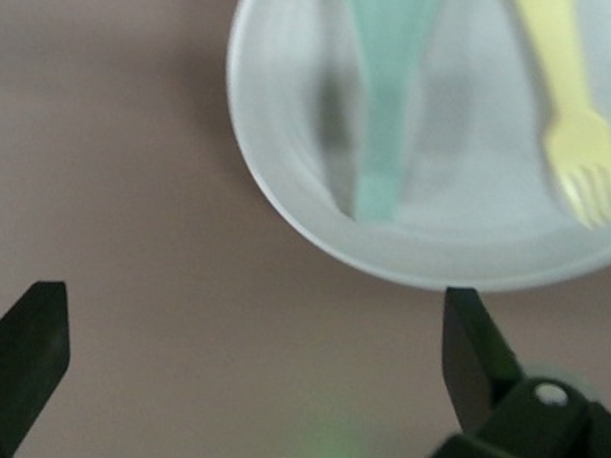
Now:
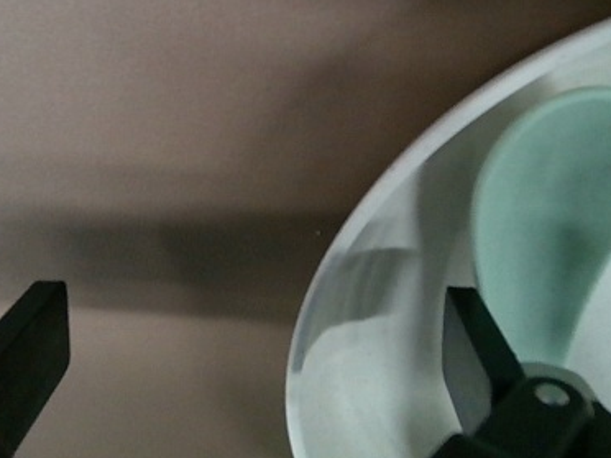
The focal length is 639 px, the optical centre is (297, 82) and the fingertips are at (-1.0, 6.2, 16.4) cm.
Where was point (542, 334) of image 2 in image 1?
[397, 58]
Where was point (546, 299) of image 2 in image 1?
[398, 32]
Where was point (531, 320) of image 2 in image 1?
[388, 48]
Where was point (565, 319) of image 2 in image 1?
[411, 48]
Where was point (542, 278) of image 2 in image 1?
[392, 17]
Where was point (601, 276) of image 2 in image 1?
[435, 21]
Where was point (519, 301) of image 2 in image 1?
[379, 34]
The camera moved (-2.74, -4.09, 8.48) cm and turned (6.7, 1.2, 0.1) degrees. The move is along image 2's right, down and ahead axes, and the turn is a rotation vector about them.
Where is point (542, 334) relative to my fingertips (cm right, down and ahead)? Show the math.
Same point in image 1: (397, 58)
Lens distortion: small
With the camera's turn undone = (397, 58) rotated by (-6.7, -1.2, -0.1) degrees = (384, 133)
Shift in y = 133 - 334 = -201 px
Pixels from centre = 133 - 82 = 51 px
Depth = (focal length · move down - pixels from centre · move ahead) / shift = (639 · (-4.09) - 51 · 8.48) / (-201) = (-2613.51 - 432.48) / (-201) = -3045.99 / (-201) = 15.2 cm
Right of the camera = (x - centre x) · depth / focal length = (542 - 297) · 15.2 / 639 = 5.8 cm
Down from the camera = (y - centre y) · depth / focal length = (334 - 82) · 15.2 / 639 = 6.0 cm
Offset = (right, down, depth) - fingertips = (5.8, 6.0, 15.2) - (-1.0, 6.2, 16.4) = (6.8, -0.2, -1.2) cm
Between the fingers? no
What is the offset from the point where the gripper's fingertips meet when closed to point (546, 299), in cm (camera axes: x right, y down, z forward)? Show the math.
Same point in image 1: (398, 32)
Lens distortion: small
With the camera's turn undone = (398, 32) rotated by (-6.7, -1.2, -0.1) degrees = (384, 107)
Shift in y = 107 - 299 = -192 px
Pixels from centre = 107 - 82 = 25 px
Depth = (focal length · move down - pixels from centre · move ahead) / shift = (639 · (-4.09) - 25 · 8.48) / (-192) = (-2613.51 - 212) / (-192) = -2825.51 / (-192) = 14.7 cm
Right of the camera = (x - centre x) · depth / focal length = (546 - 297) · 14.7 / 639 = 5.7 cm
Down from the camera = (y - centre y) · depth / focal length = (299 - 82) · 14.7 / 639 = 5.0 cm
Offset = (right, down, depth) - fingertips = (5.7, 5.0, 14.7) - (-1.0, 6.2, 16.4) = (6.7, -1.2, -1.7) cm
Between the fingers? no
